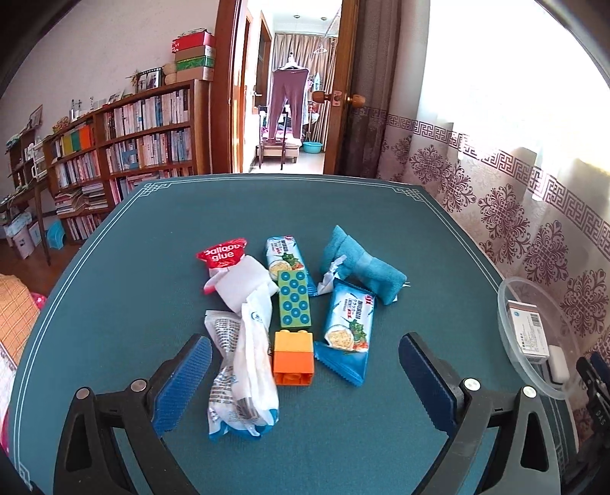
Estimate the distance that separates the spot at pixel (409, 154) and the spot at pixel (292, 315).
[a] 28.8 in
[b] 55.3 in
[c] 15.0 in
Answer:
a
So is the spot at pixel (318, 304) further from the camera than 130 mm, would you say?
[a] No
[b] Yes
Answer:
b
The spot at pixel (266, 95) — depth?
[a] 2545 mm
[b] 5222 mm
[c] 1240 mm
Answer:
a
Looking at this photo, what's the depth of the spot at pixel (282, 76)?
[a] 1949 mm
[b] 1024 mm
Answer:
a
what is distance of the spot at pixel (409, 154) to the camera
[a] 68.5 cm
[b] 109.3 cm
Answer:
a
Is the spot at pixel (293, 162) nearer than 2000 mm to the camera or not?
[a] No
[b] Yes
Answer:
a
